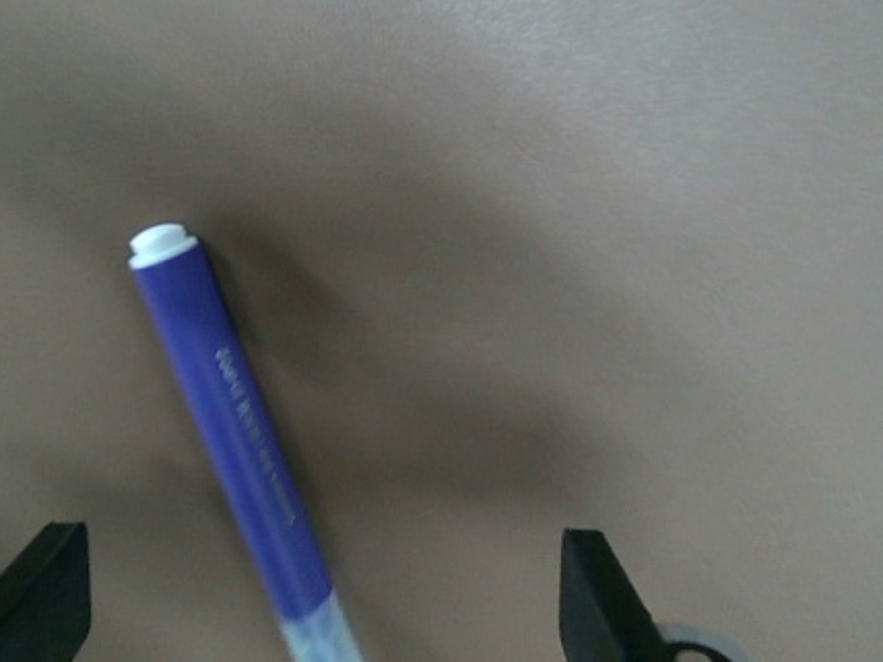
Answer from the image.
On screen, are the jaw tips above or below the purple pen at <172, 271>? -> below
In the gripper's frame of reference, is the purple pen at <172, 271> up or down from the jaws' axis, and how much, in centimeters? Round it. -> 6 centimeters up
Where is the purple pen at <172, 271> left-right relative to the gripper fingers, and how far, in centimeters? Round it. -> 3 centimeters to the left
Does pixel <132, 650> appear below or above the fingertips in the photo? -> below
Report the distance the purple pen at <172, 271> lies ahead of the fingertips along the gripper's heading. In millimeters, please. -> 14 millimeters
